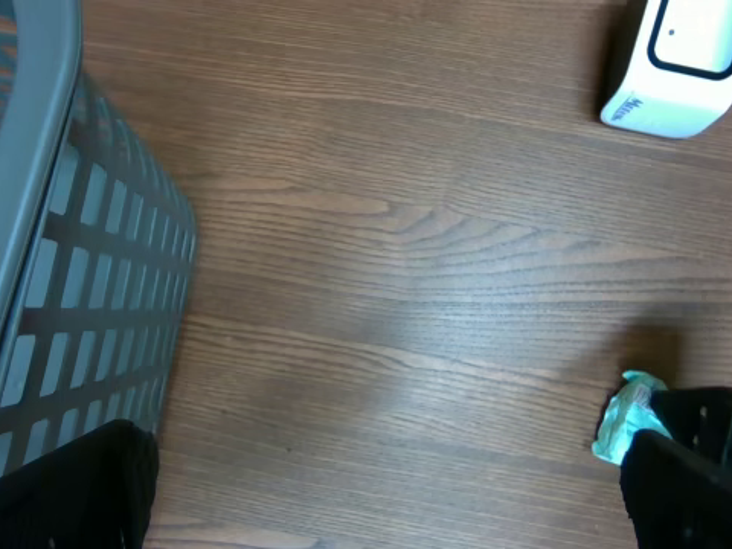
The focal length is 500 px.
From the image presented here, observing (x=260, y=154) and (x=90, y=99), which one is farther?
(x=260, y=154)

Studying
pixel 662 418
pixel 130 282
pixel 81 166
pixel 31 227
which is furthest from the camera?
pixel 662 418

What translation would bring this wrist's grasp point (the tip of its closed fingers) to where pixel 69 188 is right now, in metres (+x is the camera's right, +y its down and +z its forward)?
(-0.115, -0.067, 0.096)

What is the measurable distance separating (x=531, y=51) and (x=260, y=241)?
297 mm

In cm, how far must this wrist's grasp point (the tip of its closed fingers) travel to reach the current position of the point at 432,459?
33.7

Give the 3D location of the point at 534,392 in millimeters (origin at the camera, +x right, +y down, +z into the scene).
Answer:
(142, 100, 411)

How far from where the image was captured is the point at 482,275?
42.1cm

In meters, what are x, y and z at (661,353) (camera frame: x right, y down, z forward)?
(0.254, 0.068, 0.414)

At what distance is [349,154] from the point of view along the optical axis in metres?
0.431

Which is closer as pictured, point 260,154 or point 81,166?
point 81,166

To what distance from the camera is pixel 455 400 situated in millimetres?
410

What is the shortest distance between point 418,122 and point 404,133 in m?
0.016

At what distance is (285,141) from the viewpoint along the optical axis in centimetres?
43.3

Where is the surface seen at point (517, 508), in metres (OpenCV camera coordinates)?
(0.126, 0.193, 0.402)

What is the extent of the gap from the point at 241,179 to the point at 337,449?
0.241 m

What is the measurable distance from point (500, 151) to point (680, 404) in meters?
0.246

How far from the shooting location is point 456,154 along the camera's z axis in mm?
431

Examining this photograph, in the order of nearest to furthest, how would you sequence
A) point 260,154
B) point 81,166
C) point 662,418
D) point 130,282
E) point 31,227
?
point 31,227
point 81,166
point 130,282
point 662,418
point 260,154

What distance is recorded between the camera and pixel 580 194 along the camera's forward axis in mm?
428

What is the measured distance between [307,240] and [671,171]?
0.329 m

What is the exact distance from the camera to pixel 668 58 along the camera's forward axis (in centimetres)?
37.0

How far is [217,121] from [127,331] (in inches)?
9.09

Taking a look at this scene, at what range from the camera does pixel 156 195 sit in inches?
11.24

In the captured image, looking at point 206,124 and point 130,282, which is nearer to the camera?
point 130,282

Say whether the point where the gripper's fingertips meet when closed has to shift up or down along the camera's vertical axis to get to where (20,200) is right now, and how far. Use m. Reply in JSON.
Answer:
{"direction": "up", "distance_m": 0.054}

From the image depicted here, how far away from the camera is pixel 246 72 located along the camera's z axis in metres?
0.439

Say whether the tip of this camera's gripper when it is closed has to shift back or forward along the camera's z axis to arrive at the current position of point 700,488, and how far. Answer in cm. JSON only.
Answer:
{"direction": "back", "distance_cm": 2.3}
